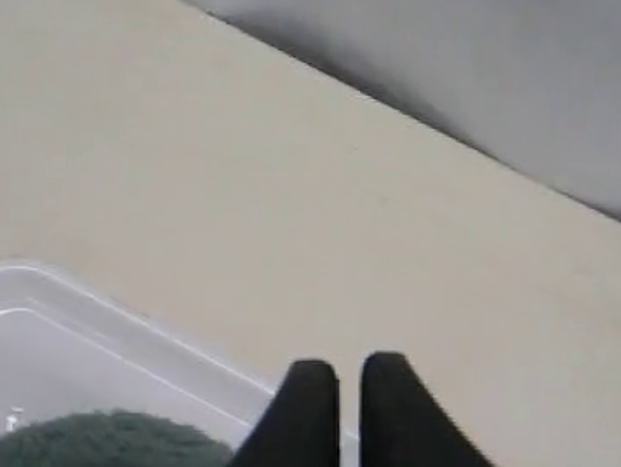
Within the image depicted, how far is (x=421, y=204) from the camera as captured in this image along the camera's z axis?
0.41m

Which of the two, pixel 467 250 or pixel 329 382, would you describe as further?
pixel 467 250

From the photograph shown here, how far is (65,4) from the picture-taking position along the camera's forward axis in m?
0.42

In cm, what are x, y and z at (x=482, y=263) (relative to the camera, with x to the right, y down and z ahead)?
(8.0, 1.4, 39.9)

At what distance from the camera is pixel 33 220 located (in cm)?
38.1

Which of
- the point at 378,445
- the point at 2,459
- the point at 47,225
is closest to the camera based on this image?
the point at 378,445

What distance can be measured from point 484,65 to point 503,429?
0.519ft

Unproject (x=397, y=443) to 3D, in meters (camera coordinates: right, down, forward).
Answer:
(0.009, 0.022, 0.090)

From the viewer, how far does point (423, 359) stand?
14.95 inches

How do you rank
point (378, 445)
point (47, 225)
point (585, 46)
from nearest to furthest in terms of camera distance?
point (378, 445) → point (585, 46) → point (47, 225)

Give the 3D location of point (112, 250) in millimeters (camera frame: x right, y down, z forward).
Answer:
(-88, 7, 380)

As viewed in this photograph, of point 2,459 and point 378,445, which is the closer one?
point 378,445

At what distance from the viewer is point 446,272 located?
395 millimetres

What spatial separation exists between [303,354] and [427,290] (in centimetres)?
6.5

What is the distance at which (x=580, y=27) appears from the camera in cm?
32.7

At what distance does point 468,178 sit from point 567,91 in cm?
7.0

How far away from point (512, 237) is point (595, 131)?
0.207 ft

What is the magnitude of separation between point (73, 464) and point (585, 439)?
10.00 inches

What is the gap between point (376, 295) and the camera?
15.26 inches

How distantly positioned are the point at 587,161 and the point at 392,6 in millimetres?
115

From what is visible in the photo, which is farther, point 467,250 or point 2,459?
point 467,250

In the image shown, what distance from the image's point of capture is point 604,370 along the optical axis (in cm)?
38.8

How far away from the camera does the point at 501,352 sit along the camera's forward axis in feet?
1.26
